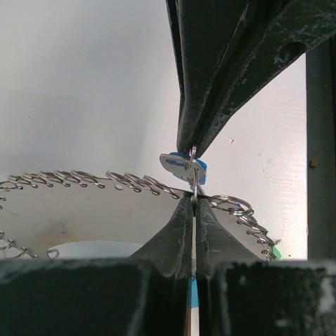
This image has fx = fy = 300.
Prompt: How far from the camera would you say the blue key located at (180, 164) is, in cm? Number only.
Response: 15.4

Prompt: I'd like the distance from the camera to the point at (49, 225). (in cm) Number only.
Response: 17.9

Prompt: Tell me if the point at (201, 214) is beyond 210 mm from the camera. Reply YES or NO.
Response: NO

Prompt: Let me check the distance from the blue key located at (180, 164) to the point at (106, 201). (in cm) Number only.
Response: 4.3

